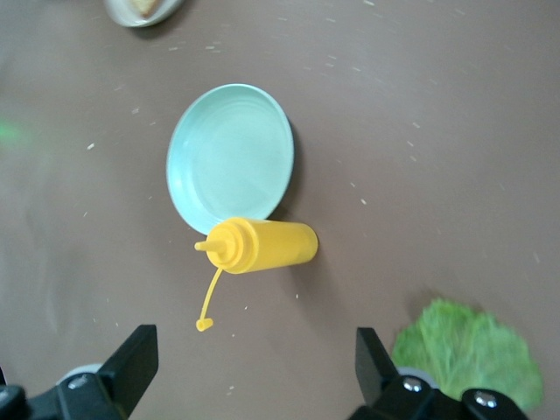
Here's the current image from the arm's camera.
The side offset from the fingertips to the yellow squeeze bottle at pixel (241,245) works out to 2.0 cm left.
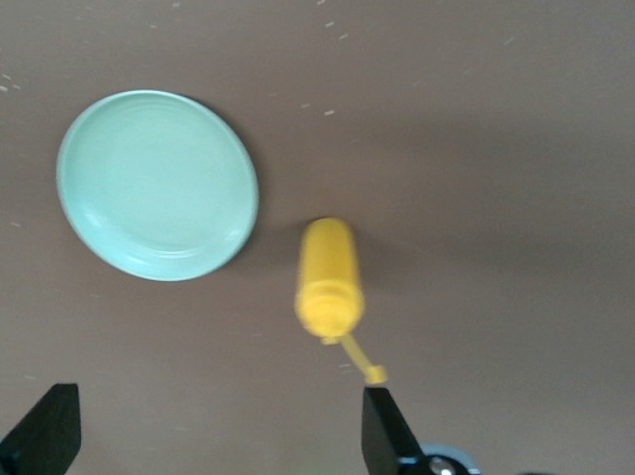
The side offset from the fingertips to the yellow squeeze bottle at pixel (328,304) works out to 6.5 cm right.
